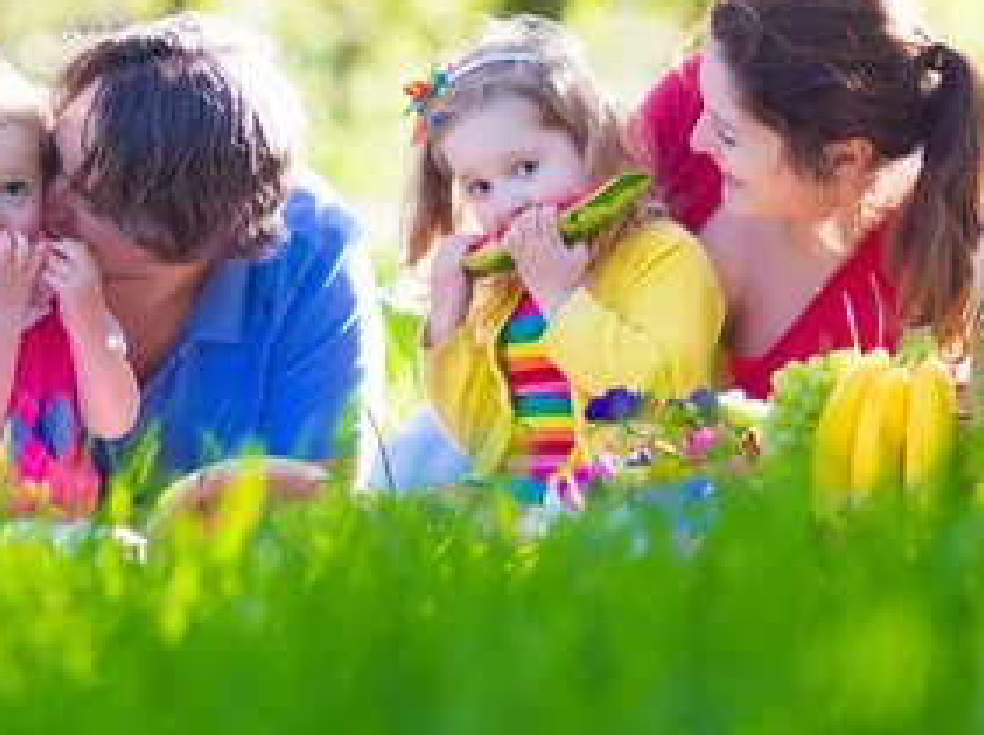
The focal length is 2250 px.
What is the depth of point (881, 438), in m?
3.160
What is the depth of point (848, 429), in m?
3.211
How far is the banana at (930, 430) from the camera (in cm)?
307.6
